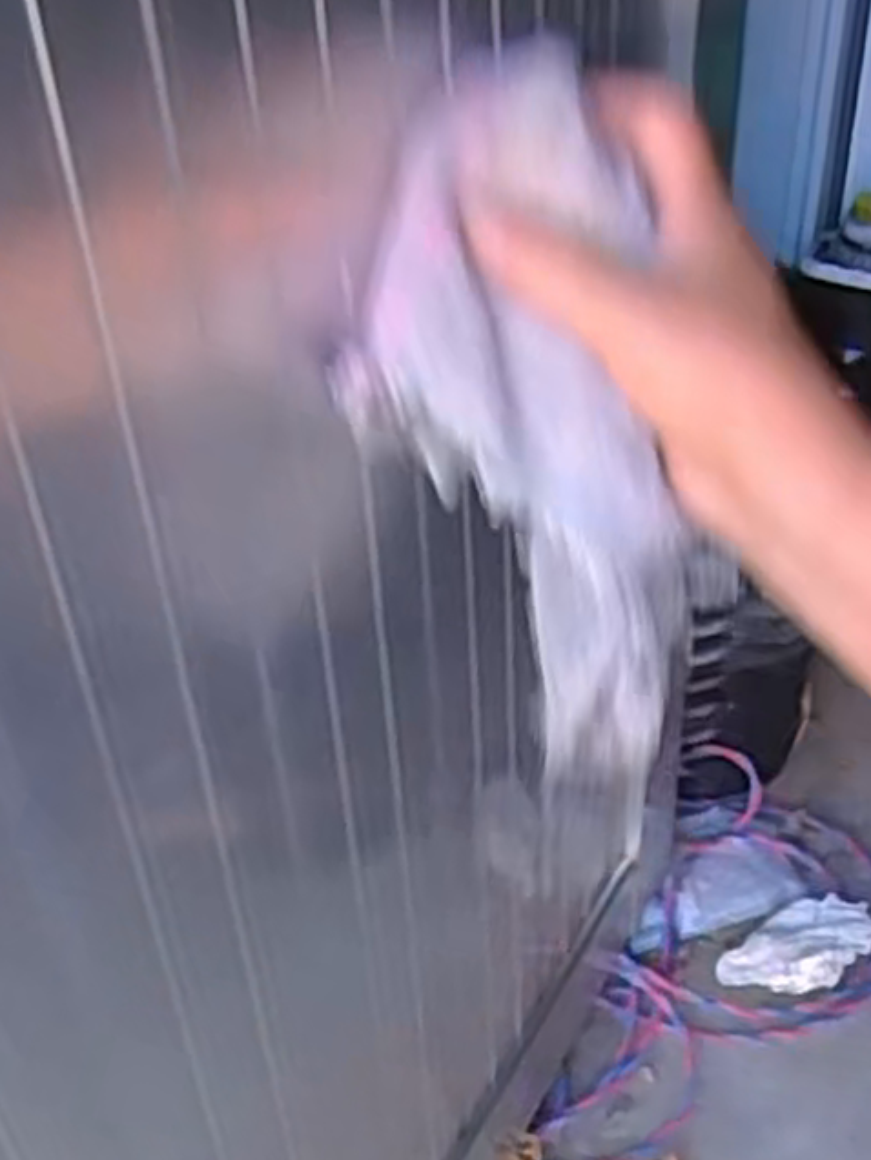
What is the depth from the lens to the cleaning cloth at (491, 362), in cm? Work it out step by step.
Edge pixels: (462, 56), (552, 780)
True span across the line of sight ~ 21.1 cm
Span in the image = sqrt((552 - 462)**2 + (780 - 56)**2) = 730 px
Focal length ~ 1310 px
Depth = focal length * true span / span in the image = 1310 * 21.1 / 730 = 37.9 cm
